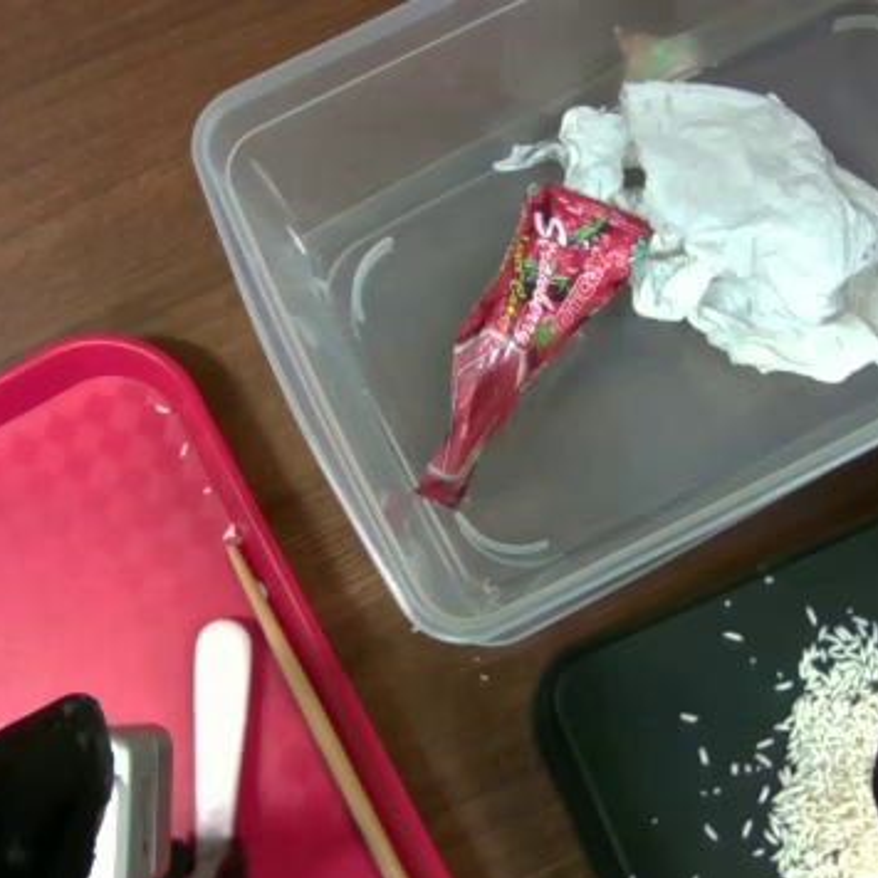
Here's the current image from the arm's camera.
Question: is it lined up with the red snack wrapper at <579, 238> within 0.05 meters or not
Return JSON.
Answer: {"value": true}

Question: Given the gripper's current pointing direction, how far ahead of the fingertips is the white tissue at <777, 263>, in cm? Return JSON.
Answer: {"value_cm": 20.4}

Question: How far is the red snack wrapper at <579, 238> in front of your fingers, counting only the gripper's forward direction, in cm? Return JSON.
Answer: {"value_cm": 25.0}

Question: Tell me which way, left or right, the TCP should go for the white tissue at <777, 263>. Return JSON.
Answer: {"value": "right"}

